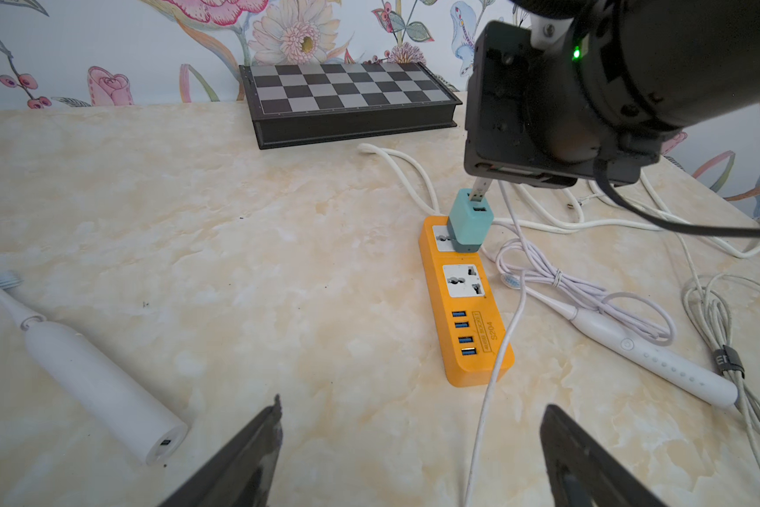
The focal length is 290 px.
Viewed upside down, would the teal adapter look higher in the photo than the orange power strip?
no
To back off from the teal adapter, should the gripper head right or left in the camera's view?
left
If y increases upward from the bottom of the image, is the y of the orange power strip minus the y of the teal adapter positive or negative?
negative
